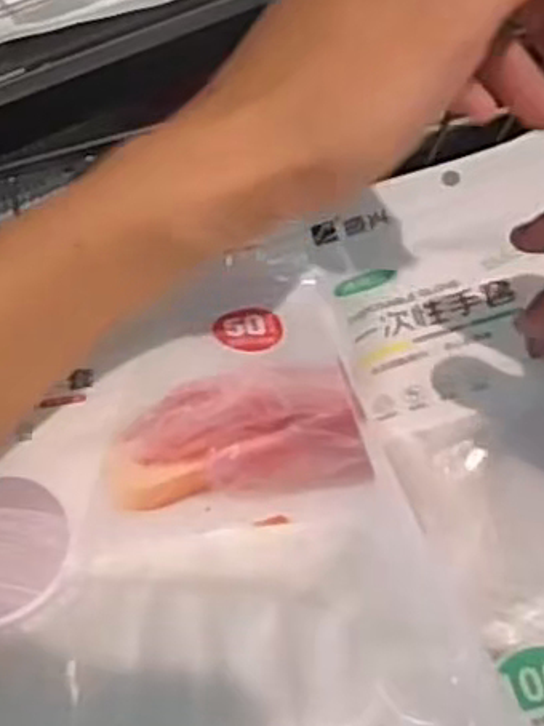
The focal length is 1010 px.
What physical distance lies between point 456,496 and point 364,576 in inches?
3.74

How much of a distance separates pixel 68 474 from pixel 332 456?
0.086 metres

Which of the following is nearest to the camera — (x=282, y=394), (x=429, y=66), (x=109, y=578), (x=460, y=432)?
(x=429, y=66)

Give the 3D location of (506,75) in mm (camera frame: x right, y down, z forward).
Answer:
(72, -90, 323)

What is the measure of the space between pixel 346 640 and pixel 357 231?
0.730 feet

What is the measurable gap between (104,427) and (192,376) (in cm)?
3.7

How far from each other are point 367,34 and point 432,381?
0.605ft

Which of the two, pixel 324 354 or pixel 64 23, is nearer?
pixel 324 354

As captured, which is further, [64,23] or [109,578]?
[64,23]

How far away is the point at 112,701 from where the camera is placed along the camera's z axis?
27.7 centimetres

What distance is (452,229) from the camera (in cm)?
45.5

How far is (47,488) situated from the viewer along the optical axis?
320 millimetres

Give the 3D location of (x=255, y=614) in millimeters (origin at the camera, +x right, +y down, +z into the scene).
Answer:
(-6, 72, 296)

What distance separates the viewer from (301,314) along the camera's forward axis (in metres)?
0.385

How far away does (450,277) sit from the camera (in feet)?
1.446

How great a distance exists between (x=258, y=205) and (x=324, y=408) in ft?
0.341

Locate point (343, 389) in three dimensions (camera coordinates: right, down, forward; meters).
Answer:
(0.024, 0.009, 0.362)

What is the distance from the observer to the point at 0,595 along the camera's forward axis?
0.297m

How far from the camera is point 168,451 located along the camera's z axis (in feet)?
1.082

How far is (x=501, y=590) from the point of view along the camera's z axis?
376 mm

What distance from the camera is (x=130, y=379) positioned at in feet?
1.149

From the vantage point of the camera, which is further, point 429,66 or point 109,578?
point 109,578

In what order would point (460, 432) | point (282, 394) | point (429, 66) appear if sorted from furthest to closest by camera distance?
1. point (460, 432)
2. point (282, 394)
3. point (429, 66)
